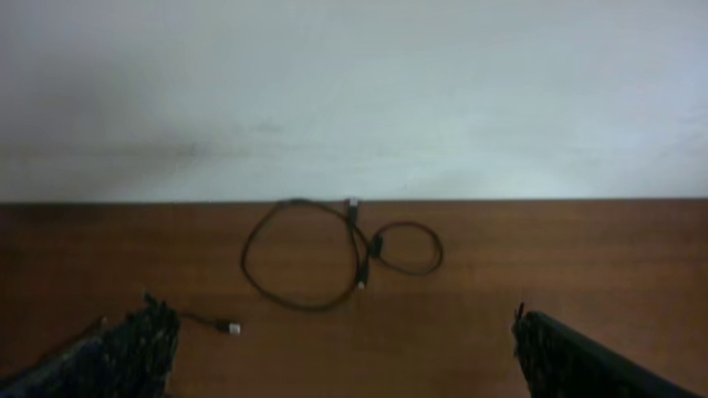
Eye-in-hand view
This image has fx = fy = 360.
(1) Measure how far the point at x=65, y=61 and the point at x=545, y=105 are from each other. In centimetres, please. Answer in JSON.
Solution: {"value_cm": 52.9}
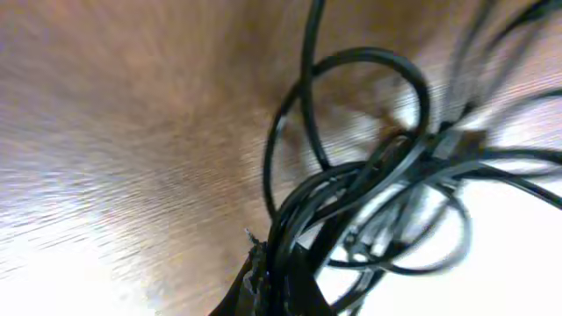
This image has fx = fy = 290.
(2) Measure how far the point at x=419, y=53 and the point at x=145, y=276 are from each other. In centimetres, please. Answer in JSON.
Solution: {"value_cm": 14.3}
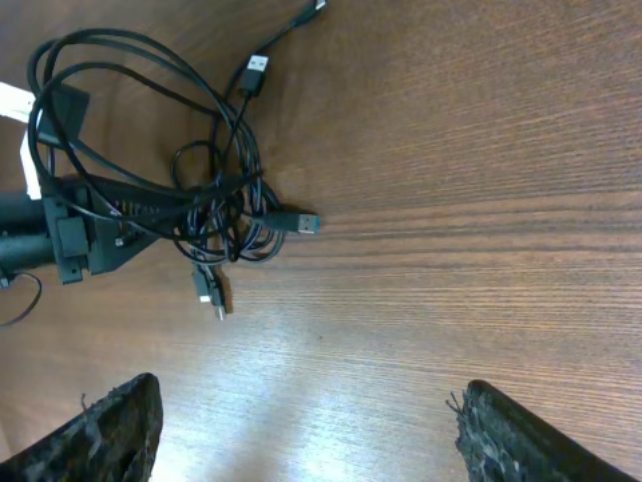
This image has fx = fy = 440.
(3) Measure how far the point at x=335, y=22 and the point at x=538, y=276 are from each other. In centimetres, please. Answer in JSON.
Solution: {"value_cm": 18.9}
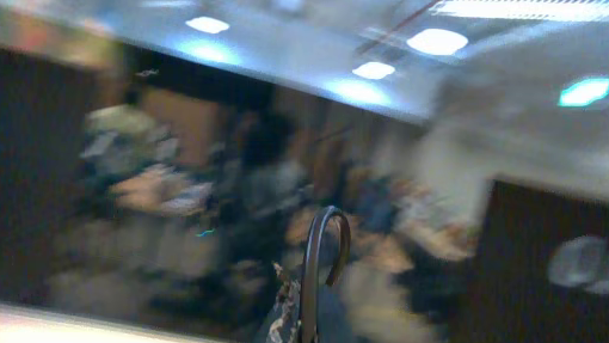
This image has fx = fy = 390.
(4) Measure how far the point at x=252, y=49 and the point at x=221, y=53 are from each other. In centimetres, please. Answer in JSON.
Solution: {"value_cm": 13.8}
